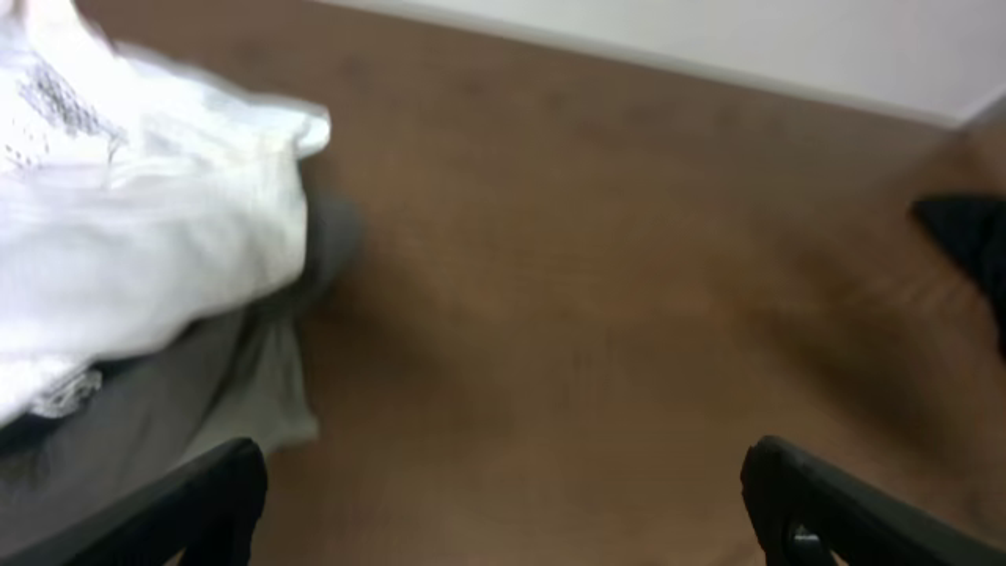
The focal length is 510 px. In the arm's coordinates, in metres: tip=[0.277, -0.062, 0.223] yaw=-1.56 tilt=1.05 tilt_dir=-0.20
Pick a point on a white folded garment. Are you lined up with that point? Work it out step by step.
White folded garment: at (128, 206)
Going straight down, the gripper lands at: (361, 552)
Gap right in the image ~ -0.125 m
Gap up in the image ~ 0.113 m
Image right, in the arm's axes = (cos(yaw), sin(yaw)) = (cos(-1.56), sin(-1.56)) = (0.011, -1.000)
Image up, in the arm's axes = (-sin(yaw), cos(yaw)) = (1.000, 0.011)
Move = gap right * image right + gap up * image up = -0.125 * (0.011, -1.000) + 0.113 * (1.000, 0.011) = (0.112, 0.126) m
New position = tip + move = (0.277, -0.062) + (0.112, 0.126) = (0.389, 0.064) m
Length of the move = sqrt(0.112**2 + 0.126**2) = 0.169 m
Lined up (within 0.02 m)? 0.169 >= 0.02, so no
